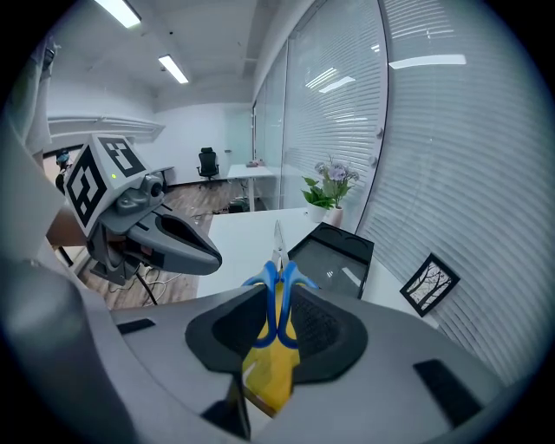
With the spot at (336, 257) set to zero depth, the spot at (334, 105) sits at 17 cm.
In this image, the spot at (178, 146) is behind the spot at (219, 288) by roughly 290 cm.
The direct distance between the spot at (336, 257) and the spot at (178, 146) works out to 504 cm.
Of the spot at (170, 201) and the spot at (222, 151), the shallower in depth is the spot at (170, 201).
